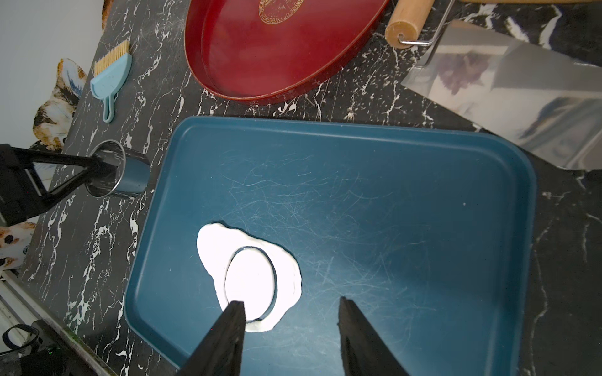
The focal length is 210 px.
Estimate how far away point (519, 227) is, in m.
0.146
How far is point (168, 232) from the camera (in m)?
0.282
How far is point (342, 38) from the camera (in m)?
0.235
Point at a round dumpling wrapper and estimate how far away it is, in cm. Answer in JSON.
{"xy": [249, 280], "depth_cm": 21.6}
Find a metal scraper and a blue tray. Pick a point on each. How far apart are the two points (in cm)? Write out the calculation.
Metal scraper: pixel (508, 91), depth: about 17.0 cm
Blue tray: pixel (391, 195), depth: about 18.4 cm
Difference in the image plane: about 11.9 cm
Depth difference = 18.4 - 17.0 = 1.4 cm
Straight-line distance = sqrt(difference in the image plane^2 + depth difference^2) = sqrt(11.9^2 + 1.4^2) = 12.0 cm
